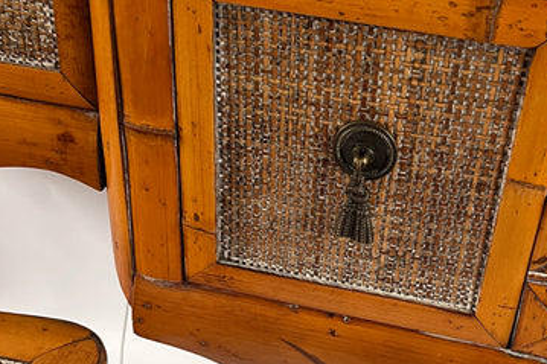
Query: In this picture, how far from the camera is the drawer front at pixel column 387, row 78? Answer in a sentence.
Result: The depth is 40.4 inches.
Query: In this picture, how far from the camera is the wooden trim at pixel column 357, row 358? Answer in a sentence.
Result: The depth is 45.4 inches.
